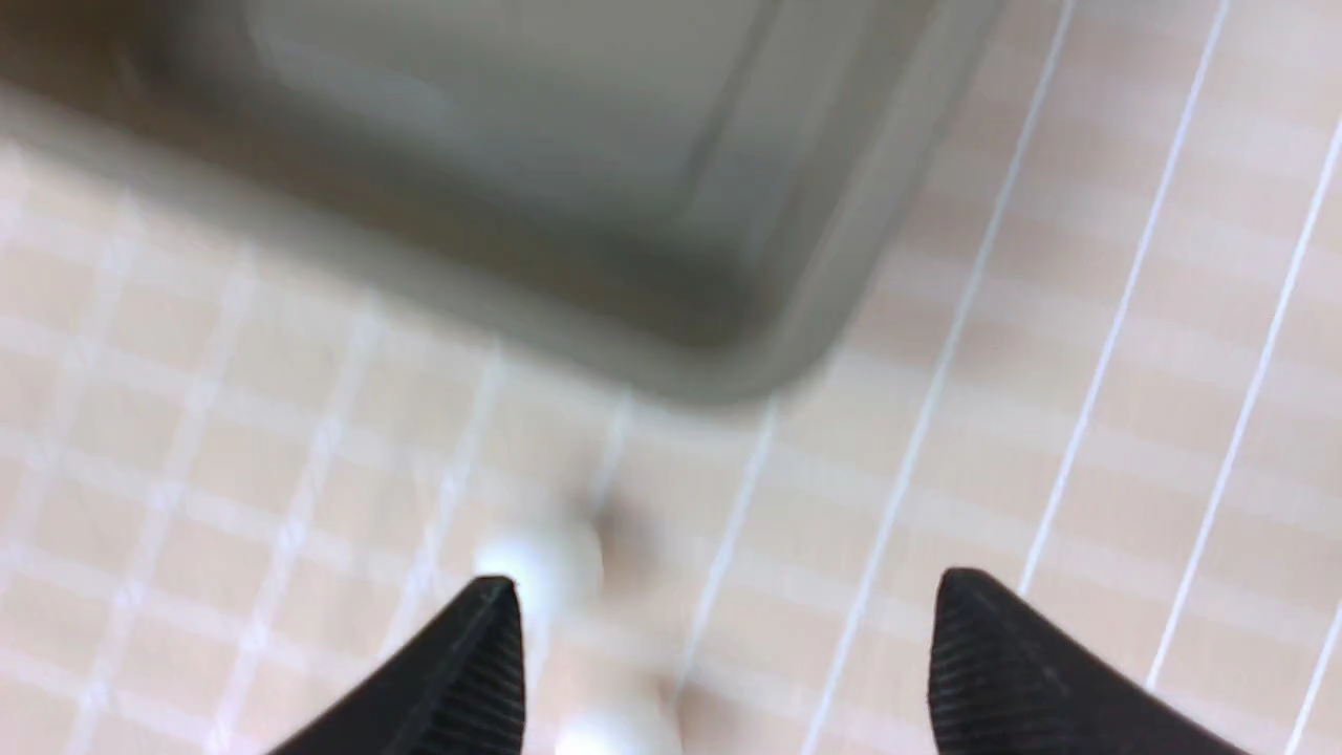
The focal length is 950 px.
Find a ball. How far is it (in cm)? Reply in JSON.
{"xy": [542, 554], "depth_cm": 30.3}
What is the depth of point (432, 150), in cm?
32.4
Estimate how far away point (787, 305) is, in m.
0.23
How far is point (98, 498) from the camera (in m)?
0.33
